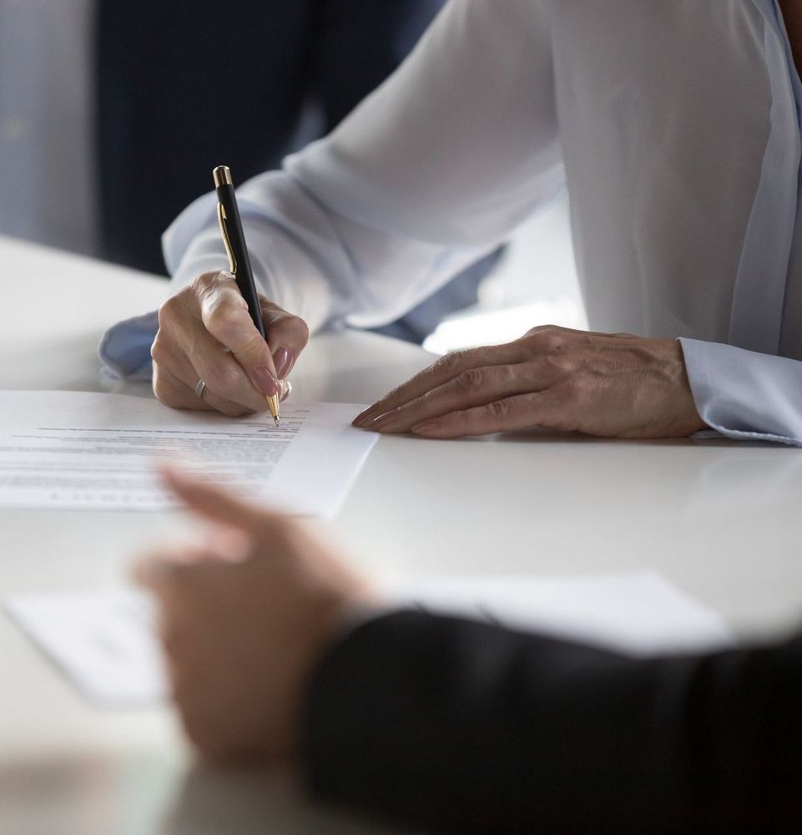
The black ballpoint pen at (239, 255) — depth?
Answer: approximately 79.4 cm
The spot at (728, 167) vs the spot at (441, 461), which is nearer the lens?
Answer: the spot at (441, 461)
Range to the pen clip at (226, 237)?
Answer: approximately 79.5 cm
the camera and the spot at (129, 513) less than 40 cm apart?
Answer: no
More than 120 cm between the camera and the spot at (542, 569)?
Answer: no
